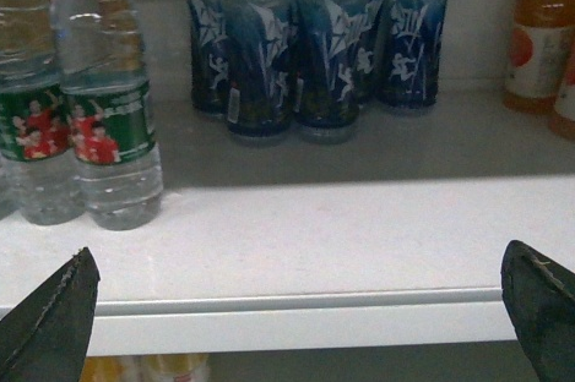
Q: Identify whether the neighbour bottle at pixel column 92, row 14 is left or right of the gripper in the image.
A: left
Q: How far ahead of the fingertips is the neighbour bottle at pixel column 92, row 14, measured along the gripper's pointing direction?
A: approximately 24.8 centimeters
